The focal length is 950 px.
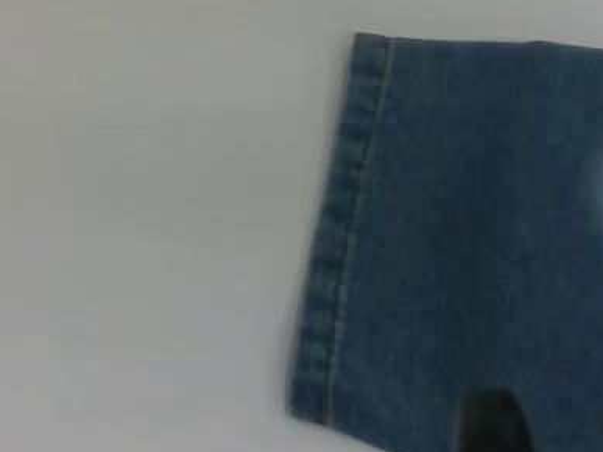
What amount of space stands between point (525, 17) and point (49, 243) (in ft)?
0.849

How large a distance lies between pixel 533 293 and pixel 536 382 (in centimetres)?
4.0

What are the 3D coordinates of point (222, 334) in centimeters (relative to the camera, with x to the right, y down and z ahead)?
(-3.3, 4.5, 39.6)

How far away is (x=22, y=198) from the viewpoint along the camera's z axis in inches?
16.20

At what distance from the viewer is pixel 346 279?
41.0cm

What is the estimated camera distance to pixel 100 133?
1.406ft

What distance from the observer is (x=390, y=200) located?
0.428 m

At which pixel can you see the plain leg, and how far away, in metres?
(504,220), 0.425 metres

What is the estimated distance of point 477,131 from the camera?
17.48 inches

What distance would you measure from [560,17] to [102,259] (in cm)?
26.0

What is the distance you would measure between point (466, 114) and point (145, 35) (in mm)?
154

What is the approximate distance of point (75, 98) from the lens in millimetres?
434

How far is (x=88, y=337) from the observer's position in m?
0.390

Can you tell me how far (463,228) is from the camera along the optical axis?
1.386ft

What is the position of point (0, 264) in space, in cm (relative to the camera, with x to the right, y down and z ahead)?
(-12.2, 1.6, 39.8)
